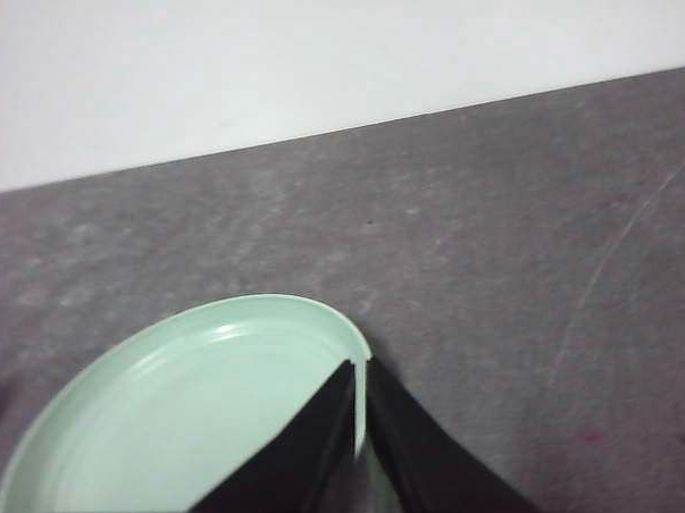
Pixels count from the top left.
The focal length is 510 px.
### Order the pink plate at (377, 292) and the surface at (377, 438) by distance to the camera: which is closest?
no pink plate in this image

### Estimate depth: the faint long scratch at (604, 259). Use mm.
342 mm

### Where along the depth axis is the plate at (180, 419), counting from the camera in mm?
310 mm

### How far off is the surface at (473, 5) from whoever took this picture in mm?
620 mm

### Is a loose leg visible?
no

